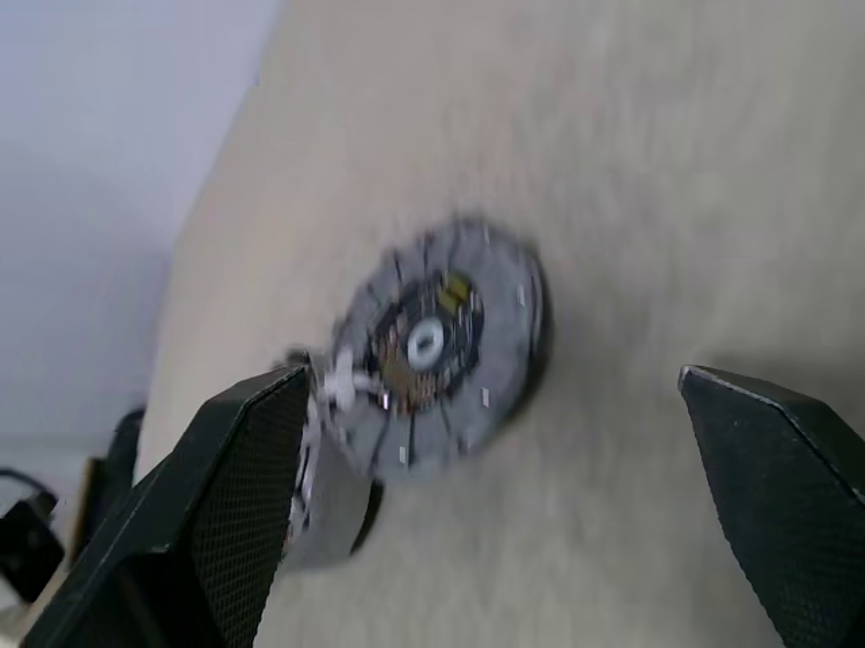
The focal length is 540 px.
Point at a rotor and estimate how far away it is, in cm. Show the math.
Position in the image: (433, 344)
Edge pixels: (351, 462), (518, 241)
Size in the image = √((518 − 351)² + (462 − 241)²) = 277 px
Physical size ≈ 8.5 cm
Depth = focal length × physical size ÷ size in the image = 540 × 8.5 ÷ 277 = 16.6 cm
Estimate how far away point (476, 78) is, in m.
0.208
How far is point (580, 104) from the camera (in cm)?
15.7
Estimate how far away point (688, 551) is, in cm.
10.0
